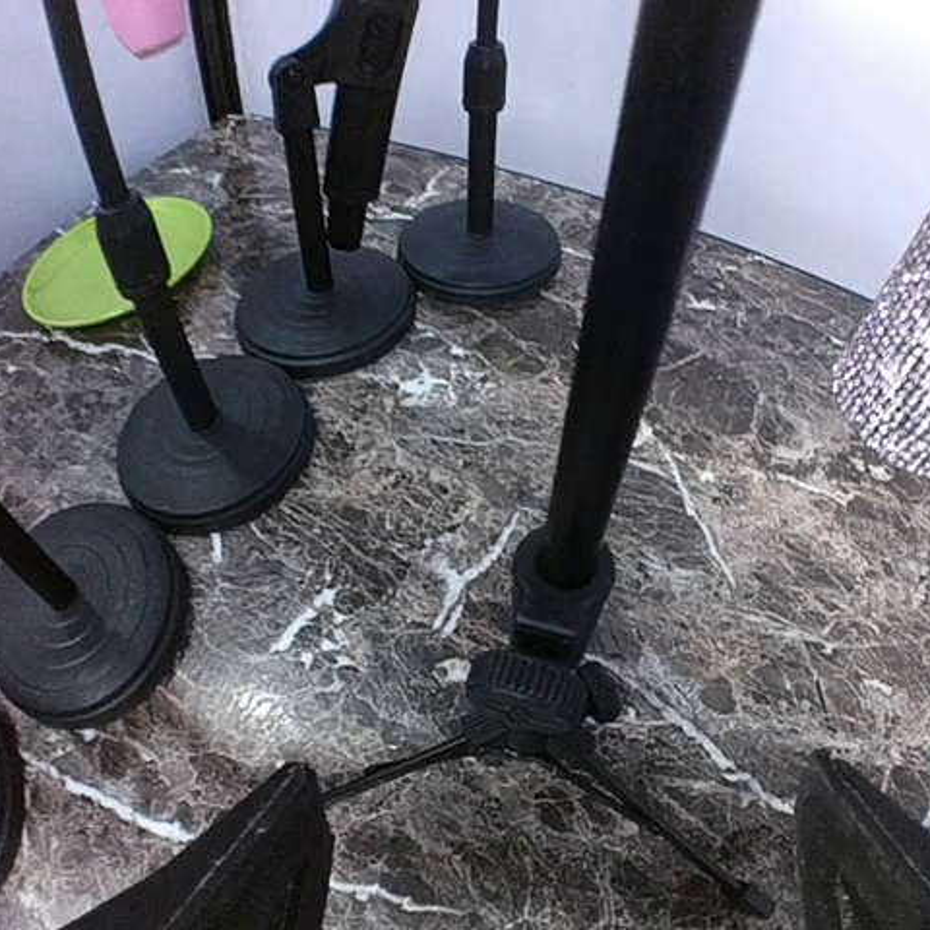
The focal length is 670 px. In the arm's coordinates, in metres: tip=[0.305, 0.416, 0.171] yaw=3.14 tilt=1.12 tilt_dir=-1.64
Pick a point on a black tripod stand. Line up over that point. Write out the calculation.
Black tripod stand: at (533, 692)
Spot straight below the gripper: (514, 867)
Error right in the image ≈ -0.005 m (measured in the arm's xy plane; from this camera angle, the point appears right of the landing spot)
Error up in the image ≈ 0.021 m
Image right, in the arm's axes = (cos(yaw), sin(yaw)) = (cos(3.14), sin(3.14)) = (-1.000, 0.002)
Image up, in the arm's axes = (-sin(yaw), cos(yaw)) = (-0.002, -1.000)
Move = error right × image right + error up × image up = -0.005 × (-1.000, 0.002) + 0.021 × (-0.002, -1.000) = (0.005, -0.021) m
Target = tip + move = (0.305, 0.416) + (0.005, -0.021) = (0.310, 0.395) m
Length of the move = √(0.005² + (-0.021)²) = 0.022 m
Lined up to begin with (within 0.02 m)? 0.022 ≥ 0.02, so no
